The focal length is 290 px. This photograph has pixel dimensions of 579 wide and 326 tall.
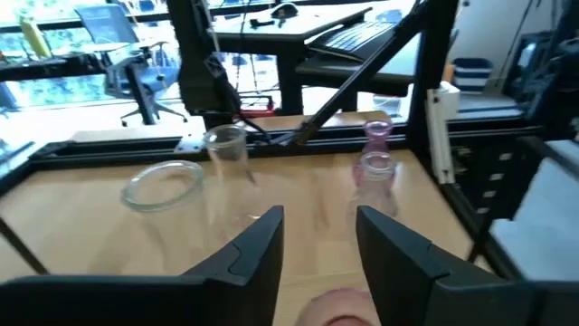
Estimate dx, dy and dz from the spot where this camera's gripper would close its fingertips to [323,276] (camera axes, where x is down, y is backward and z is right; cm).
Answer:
(10.5, -21.8, 2.5)

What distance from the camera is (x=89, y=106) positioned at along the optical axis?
3168 millimetres

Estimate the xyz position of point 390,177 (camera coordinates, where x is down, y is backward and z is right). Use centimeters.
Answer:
(1.2, -31.7, 10.6)

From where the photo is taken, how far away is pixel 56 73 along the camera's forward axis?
1605 mm

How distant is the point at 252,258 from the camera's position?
0.066 m

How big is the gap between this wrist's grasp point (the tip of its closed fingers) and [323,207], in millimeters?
319

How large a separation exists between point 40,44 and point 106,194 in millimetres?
1909

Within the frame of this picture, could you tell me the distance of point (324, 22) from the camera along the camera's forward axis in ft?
3.009

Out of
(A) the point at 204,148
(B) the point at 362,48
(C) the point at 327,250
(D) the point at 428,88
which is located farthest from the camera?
(B) the point at 362,48

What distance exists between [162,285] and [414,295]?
0.178 feet

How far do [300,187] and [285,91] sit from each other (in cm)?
48.1

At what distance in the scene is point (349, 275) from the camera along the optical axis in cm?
32.6

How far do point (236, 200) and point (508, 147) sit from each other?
1.643 feet

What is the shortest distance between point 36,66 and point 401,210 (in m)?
2.037

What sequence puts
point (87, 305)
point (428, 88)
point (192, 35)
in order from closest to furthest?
point (87, 305) → point (192, 35) → point (428, 88)

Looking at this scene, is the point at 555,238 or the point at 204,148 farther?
the point at 555,238

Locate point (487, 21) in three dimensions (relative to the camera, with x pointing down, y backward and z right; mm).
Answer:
(-1381, -2763, 1860)

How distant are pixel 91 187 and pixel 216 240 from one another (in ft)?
0.926

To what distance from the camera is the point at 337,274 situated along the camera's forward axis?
32.8 centimetres

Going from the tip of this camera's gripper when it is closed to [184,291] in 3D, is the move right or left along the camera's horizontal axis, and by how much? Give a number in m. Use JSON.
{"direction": "left", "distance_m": 0.023}

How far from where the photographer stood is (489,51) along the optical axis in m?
2.914

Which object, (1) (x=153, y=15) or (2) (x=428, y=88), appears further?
(1) (x=153, y=15)

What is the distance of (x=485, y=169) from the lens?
55.4 centimetres

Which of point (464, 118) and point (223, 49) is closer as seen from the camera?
point (464, 118)

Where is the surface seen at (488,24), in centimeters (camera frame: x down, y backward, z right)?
(-135.6, -278.3, 189.1)

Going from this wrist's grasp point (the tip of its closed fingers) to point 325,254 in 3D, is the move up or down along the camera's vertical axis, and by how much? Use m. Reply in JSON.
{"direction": "down", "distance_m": 0.087}

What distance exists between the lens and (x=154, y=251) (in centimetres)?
37.5
